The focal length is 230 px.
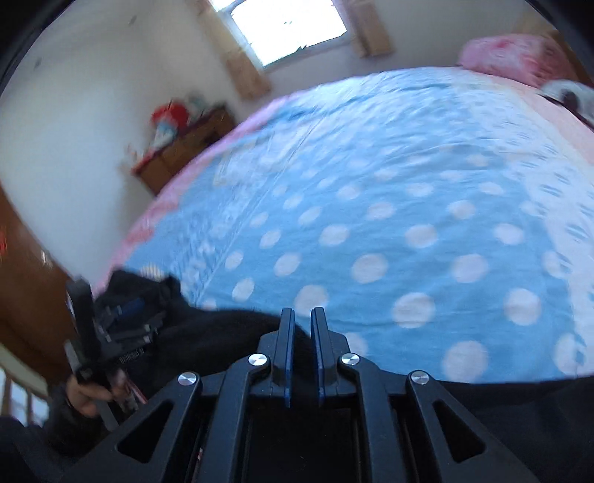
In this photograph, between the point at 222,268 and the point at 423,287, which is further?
the point at 222,268

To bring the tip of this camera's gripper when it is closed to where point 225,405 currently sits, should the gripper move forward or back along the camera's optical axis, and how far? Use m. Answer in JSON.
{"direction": "back", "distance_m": 0.073}

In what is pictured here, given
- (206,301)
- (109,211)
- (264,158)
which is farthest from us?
(109,211)

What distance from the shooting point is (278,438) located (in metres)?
0.12

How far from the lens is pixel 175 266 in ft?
1.17

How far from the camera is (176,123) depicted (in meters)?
1.95

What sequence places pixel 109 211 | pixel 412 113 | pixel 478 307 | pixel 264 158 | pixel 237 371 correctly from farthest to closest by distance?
pixel 109 211 > pixel 264 158 > pixel 412 113 > pixel 478 307 > pixel 237 371

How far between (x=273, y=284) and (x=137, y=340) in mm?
184

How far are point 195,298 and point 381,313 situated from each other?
0.768 ft

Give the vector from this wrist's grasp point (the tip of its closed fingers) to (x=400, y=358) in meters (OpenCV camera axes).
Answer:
(0.069, 0.035, 0.007)

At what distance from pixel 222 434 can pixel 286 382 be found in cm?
3.2

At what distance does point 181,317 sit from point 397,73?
137.6 centimetres

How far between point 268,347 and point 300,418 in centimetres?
8.6

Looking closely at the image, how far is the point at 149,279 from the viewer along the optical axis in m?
0.34

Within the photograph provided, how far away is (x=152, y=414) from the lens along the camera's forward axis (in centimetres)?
4.8

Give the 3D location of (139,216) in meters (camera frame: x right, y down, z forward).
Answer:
(-1.677, -0.414, 1.933)

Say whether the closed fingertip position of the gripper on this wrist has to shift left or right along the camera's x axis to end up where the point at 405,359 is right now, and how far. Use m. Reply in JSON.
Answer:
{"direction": "right", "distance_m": 0.072}

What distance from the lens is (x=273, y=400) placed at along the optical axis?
0.07 meters

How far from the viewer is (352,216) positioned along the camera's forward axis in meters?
0.25

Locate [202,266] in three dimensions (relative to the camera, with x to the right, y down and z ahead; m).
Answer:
(-0.147, 0.016, 0.321)

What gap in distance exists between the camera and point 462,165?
0.23m

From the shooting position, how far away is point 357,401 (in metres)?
0.06

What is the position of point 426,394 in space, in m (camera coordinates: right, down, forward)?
(0.042, 0.046, 0.056)

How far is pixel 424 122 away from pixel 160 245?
60.9 centimetres

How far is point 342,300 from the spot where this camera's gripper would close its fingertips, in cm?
6.9

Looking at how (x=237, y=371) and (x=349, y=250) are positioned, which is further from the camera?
(x=349, y=250)

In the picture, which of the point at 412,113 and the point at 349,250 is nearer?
the point at 349,250
